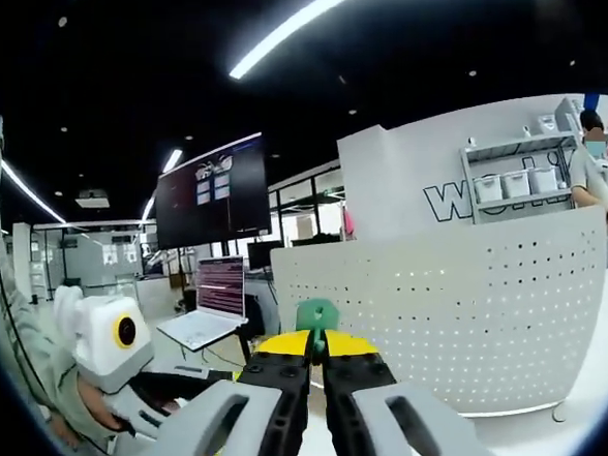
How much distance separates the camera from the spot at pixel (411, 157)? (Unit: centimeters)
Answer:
It's 250.5 centimeters away.
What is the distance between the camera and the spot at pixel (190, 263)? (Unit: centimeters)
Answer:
Around 419.0 centimeters.
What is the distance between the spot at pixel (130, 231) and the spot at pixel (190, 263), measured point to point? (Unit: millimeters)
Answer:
About 2339 millimeters, straight-line.
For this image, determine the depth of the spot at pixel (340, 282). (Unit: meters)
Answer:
It's 0.404 meters away.
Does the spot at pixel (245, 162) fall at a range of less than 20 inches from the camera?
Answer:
no
